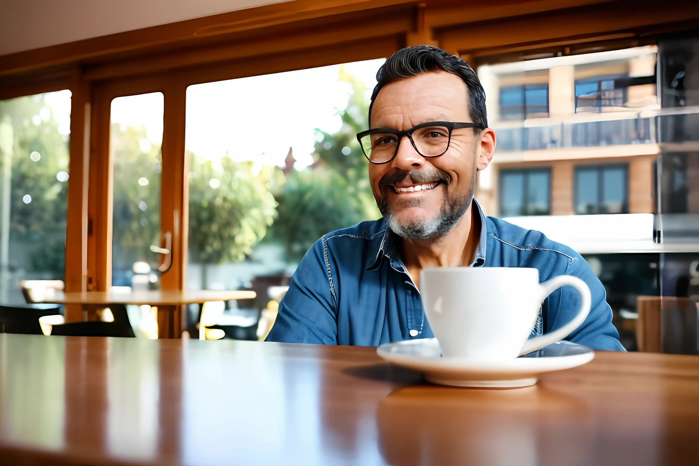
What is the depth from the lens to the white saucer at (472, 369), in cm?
38.4
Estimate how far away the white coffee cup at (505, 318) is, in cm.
42.4
